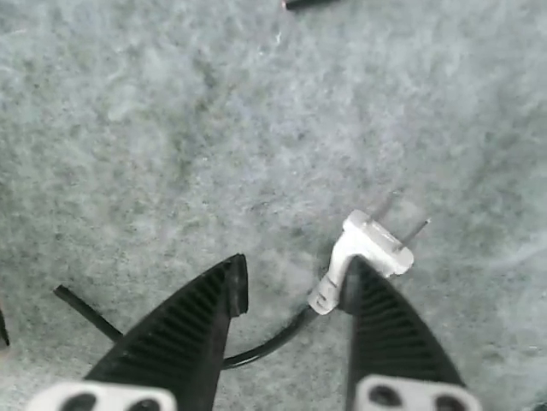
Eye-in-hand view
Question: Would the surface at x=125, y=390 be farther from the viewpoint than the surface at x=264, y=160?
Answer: no

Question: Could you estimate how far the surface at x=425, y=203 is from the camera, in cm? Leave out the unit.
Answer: 12.9

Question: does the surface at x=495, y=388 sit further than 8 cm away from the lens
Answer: yes

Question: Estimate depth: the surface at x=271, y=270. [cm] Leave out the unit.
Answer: 14.5

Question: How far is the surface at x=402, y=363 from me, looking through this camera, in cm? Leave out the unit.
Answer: 8.4

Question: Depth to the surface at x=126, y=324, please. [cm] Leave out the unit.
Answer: 15.9

